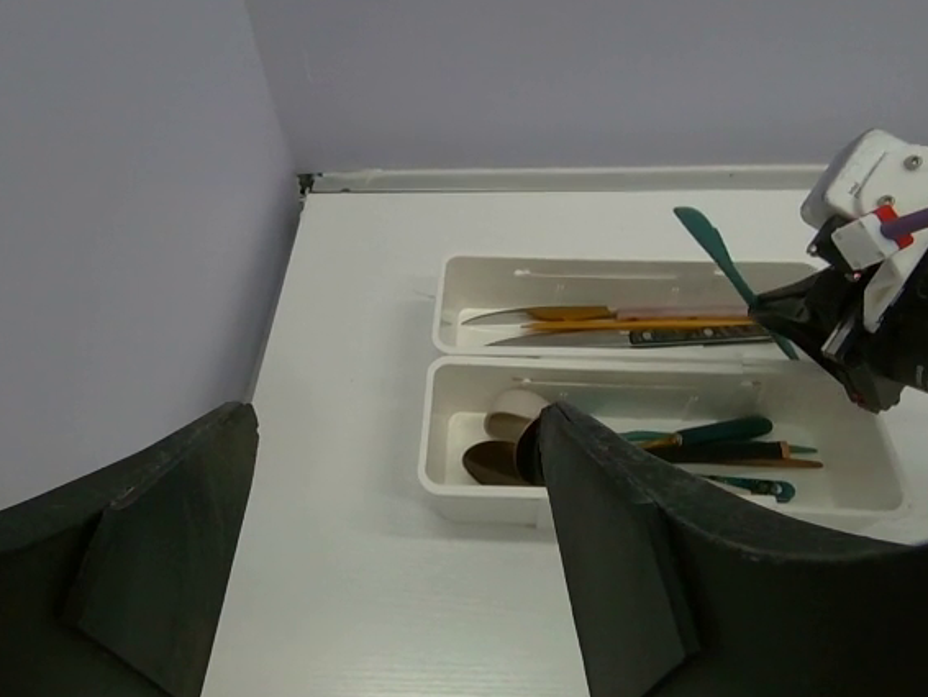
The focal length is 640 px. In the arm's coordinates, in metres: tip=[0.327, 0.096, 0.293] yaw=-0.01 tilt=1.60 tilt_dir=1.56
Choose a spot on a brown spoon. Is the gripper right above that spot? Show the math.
Brown spoon: pixel (489, 461)
Spot straight below the gripper: (456, 685)
Offset right in the image ≈ 0.028 m
Offset up in the image ≈ 0.119 m
Image right, in the arm's axes = (cos(yaw), sin(yaw)) = (cos(-0.01), sin(-0.01)) = (1.000, -0.010)
Image up, in the arm's axes = (-sin(yaw), cos(yaw)) = (0.010, 1.000)
Move = offset right × image right + offset up × image up = 0.028 × (1.000, -0.010) + 0.119 × (0.010, 1.000) = (0.029, 0.119) m
Target = tip + move = (0.327, 0.096) + (0.029, 0.119) = (0.356, 0.215) m
Distance to move = √(0.029² + 0.119²) = 0.122 m
Lined up (within 0.02 m)? 0.122 ≥ 0.02, so no
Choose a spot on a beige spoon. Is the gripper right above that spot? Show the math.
Beige spoon: pixel (514, 419)
Spot straight below the gripper: (456, 685)
Offset right in the image ≈ 0.045 m
Offset up in the image ≈ 0.142 m
Image right, in the arm's axes = (cos(yaw), sin(yaw)) = (cos(-0.01), sin(-0.01)) = (1.000, -0.010)
Image up, in the arm's axes = (-sin(yaw), cos(yaw)) = (0.010, 1.000)
Move = offset right × image right + offset up × image up = 0.045 × (1.000, -0.010) + 0.142 × (0.010, 1.000) = (0.046, 0.142) m
Target = tip + move = (0.327, 0.096) + (0.046, 0.142) = (0.373, 0.238) m
Distance to move = √(0.046² + 0.142²) = 0.149 m
Lined up (within 0.02 m)? 0.149 ≥ 0.02, so no
